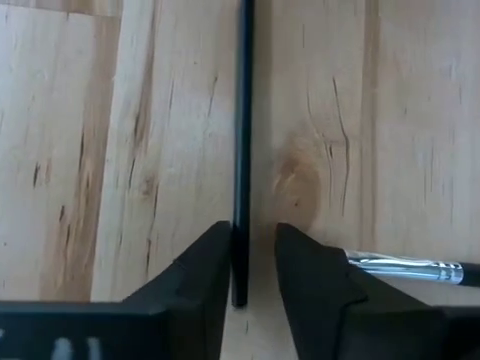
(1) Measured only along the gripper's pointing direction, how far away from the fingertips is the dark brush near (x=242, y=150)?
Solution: ~0.011m
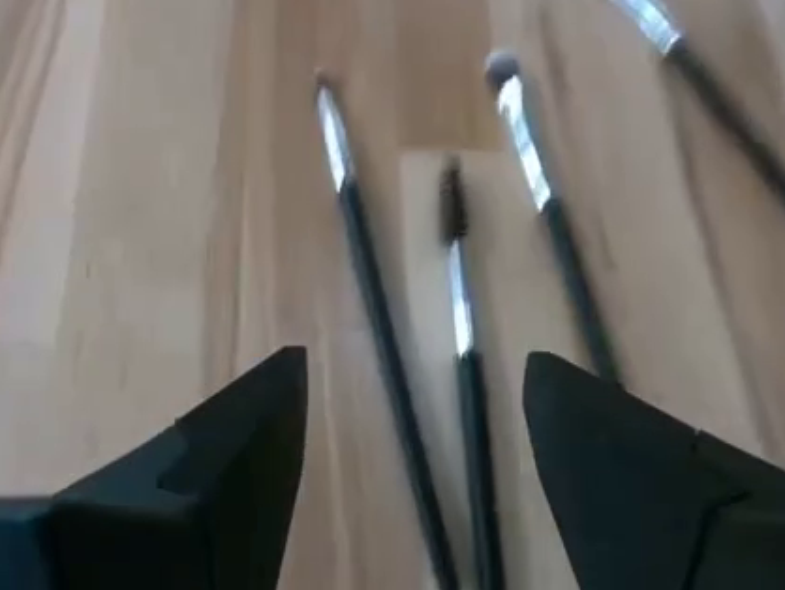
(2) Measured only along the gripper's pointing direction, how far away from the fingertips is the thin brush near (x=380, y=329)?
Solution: ~0.047m
